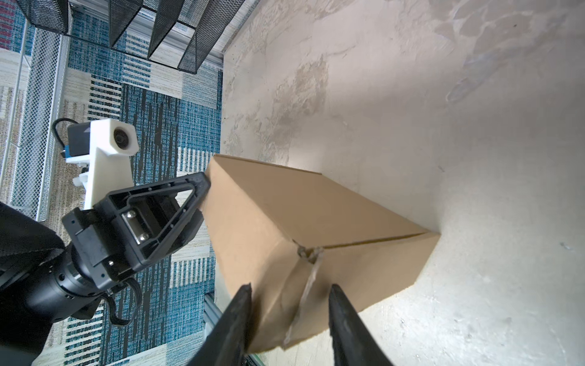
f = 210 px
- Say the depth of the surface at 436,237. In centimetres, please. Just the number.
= 17.4
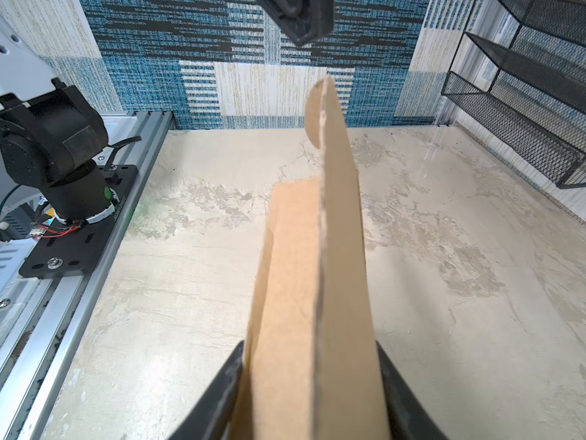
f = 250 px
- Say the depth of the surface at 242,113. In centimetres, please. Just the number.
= 61.8
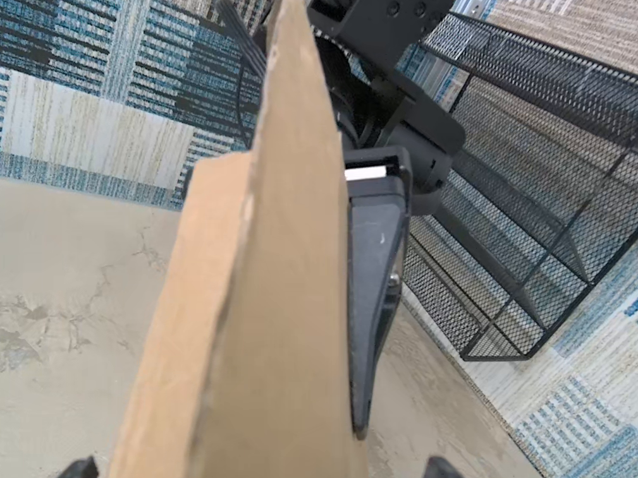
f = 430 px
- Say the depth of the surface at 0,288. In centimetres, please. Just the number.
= 35.9
